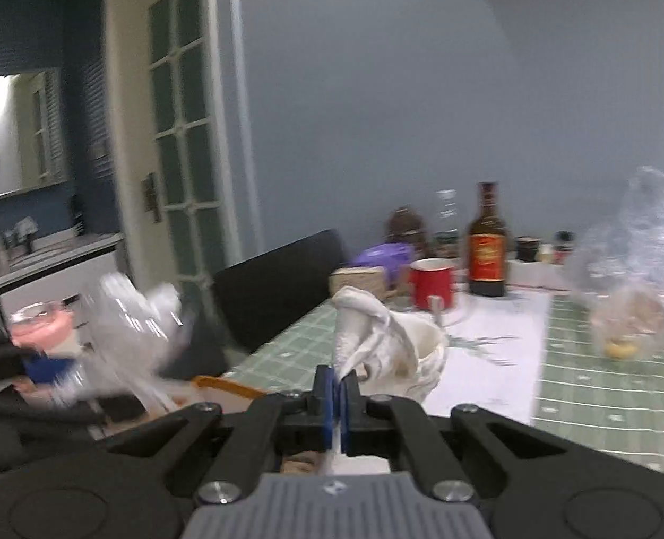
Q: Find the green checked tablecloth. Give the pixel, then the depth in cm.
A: <625, 403>, 41.7 centimeters
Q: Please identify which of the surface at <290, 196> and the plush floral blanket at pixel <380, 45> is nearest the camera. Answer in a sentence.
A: There isn't a plush floral blanket in this view.
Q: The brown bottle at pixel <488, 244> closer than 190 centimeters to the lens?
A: yes
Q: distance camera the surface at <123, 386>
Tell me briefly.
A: Looks like 18.0 centimeters.
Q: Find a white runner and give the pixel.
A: <498, 350>
